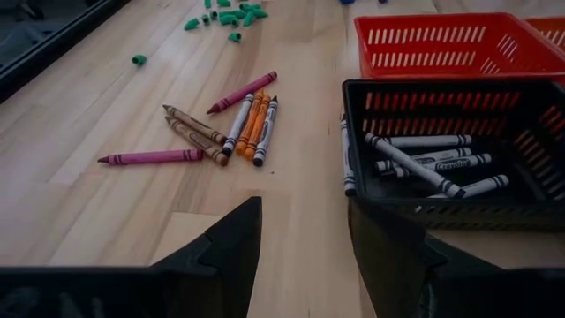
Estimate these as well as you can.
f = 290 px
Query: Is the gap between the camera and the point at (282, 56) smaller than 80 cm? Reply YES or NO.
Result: YES
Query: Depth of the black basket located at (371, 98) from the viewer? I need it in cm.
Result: approx. 22.5 cm
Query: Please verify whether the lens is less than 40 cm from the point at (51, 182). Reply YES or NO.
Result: YES
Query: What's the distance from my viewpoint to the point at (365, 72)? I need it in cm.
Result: approx. 25.4 cm
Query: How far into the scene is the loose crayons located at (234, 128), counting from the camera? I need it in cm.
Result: approx. 26.0 cm
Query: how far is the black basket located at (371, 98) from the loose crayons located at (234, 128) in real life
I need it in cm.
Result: approx. 12.1 cm
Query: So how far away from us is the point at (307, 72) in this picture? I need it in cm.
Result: approx. 33.2 cm
